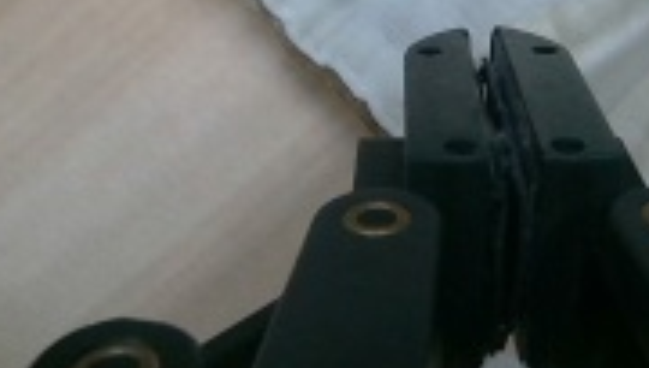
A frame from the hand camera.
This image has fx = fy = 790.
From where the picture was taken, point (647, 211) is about 7 cm away.
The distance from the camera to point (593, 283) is 8 cm.
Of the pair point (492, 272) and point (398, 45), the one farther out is point (398, 45).
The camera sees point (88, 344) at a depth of 7 cm.
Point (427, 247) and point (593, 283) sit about 2 cm from each other.
